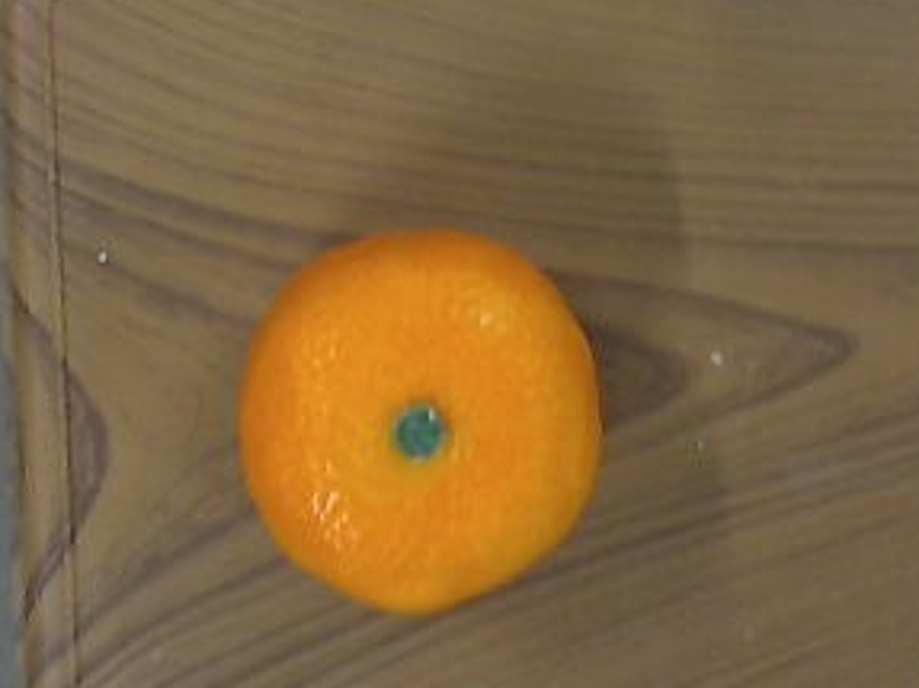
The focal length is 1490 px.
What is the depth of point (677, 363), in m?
0.324
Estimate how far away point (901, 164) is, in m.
0.327
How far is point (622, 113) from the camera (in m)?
0.324
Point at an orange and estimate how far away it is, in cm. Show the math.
Position in the image: (421, 408)
Endpoints: (421, 232), (421, 612)
Size in pixels = 612 - 232 = 380 px
Actual size ≈ 6.9 cm
Depth = focal length × actual size / size in pixels = 1490 × 6.9 / 380 = 27.1 cm
